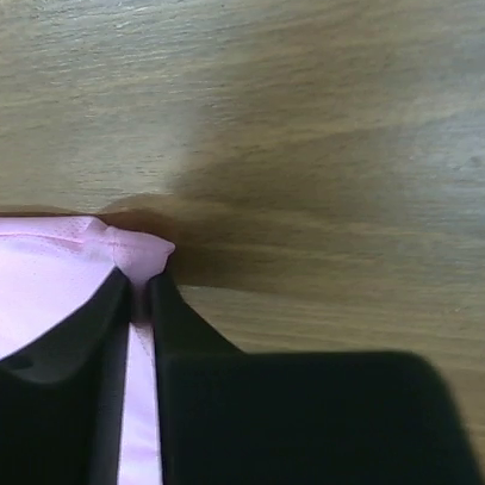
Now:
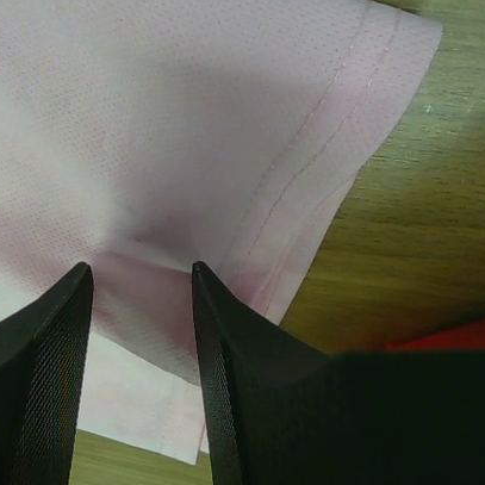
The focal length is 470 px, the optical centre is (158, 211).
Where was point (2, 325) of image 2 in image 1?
on the gripper
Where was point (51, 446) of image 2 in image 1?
on the gripper
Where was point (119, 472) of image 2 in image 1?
out of view
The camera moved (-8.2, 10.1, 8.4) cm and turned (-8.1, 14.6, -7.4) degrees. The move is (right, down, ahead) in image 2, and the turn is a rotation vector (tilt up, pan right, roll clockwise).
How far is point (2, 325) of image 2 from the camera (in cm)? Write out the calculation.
Match in image 1: it moves with the camera, so can't triangulate
Depth ≈ 9.5 cm
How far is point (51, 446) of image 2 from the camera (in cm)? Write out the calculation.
Match in image 1: it moves with the camera, so can't triangulate
Depth ≈ 9.2 cm
